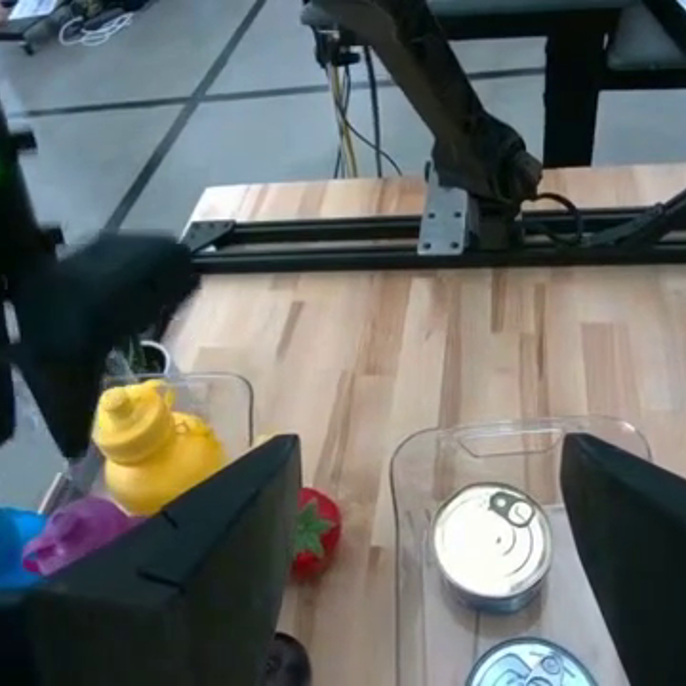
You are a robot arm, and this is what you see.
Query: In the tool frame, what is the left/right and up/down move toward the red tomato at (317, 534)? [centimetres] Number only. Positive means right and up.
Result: (-5.6, -22.5)
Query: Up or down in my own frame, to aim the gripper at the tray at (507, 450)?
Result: down
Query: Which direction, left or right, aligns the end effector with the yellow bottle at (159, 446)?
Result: left
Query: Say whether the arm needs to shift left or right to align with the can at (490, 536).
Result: right
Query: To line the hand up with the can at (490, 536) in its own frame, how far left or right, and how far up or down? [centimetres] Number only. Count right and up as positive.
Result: (6.8, -21.6)
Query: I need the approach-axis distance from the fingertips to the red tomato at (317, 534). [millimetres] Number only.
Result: 279
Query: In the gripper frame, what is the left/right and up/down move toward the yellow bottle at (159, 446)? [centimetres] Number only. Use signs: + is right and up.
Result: (-14.9, -13.4)
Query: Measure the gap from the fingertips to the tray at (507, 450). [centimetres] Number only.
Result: 43.6
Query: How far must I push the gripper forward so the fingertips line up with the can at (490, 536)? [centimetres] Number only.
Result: 26.6
